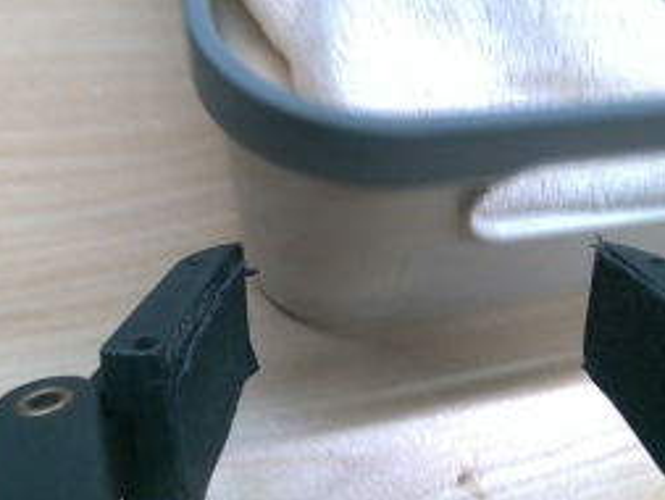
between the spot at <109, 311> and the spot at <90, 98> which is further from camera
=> the spot at <90, 98>
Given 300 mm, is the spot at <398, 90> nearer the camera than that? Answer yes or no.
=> yes
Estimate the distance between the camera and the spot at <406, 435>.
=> 159 mm
